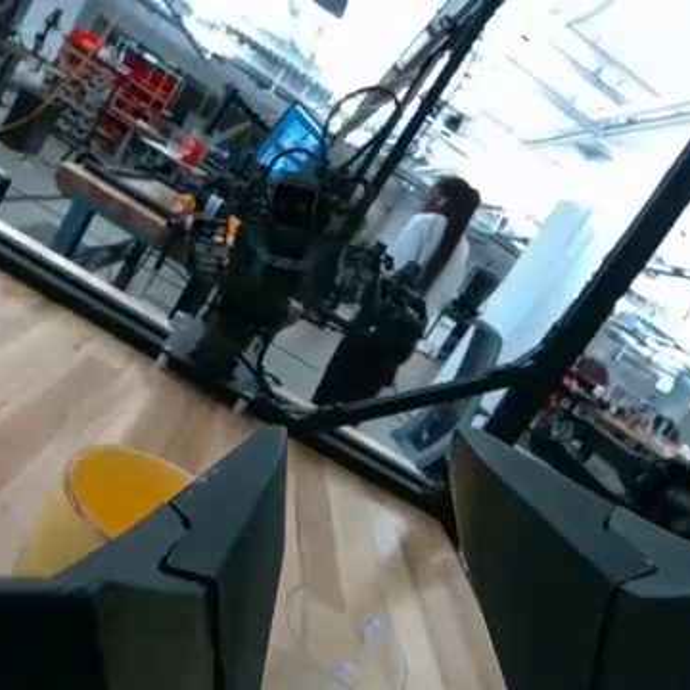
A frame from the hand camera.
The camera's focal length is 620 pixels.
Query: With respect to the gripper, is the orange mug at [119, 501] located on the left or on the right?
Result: left
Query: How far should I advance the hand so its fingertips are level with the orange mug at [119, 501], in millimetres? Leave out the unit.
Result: 165
